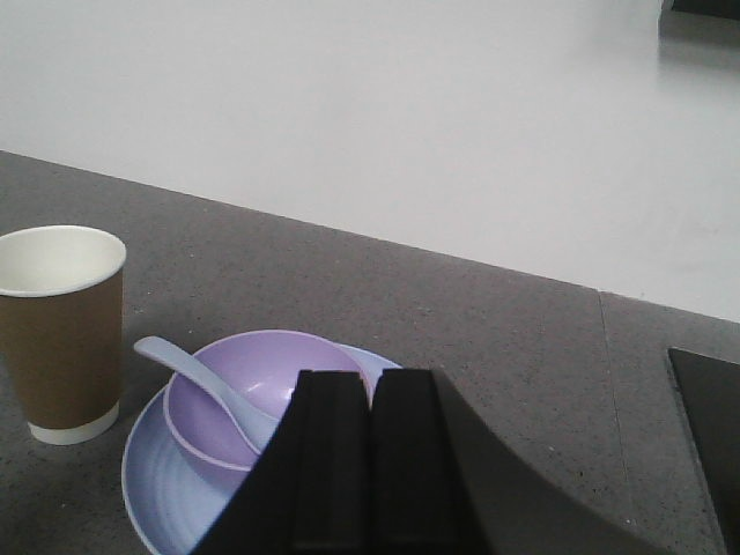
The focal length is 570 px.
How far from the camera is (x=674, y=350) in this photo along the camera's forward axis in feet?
1.921

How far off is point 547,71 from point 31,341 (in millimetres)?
536

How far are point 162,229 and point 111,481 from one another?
38.1 cm

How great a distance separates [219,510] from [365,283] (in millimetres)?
324

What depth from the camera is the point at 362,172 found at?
0.719 meters

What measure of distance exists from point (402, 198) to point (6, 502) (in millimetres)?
504

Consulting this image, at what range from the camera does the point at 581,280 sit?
2.280 feet

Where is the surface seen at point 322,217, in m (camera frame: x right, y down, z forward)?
(-0.064, -0.054, 0.762)

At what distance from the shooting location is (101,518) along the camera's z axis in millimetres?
348

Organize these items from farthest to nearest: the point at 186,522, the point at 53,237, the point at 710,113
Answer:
the point at 710,113 > the point at 53,237 > the point at 186,522

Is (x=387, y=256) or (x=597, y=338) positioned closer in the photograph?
(x=597, y=338)

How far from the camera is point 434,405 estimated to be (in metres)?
0.103

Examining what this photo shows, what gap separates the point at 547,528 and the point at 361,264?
0.614 metres

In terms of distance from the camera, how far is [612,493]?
41.5 cm

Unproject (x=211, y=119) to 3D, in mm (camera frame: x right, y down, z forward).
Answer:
(-208, -181, 750)

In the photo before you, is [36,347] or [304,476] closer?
[304,476]

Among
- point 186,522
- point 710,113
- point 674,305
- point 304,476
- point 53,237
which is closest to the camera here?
point 304,476

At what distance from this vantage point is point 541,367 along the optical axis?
540mm

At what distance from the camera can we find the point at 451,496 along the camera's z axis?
0.264ft

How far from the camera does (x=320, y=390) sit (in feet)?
0.342

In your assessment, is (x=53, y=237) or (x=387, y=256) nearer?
(x=53, y=237)

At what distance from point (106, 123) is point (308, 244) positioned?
1.134 feet

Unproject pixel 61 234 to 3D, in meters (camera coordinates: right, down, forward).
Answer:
(-0.214, -0.017, 0.400)
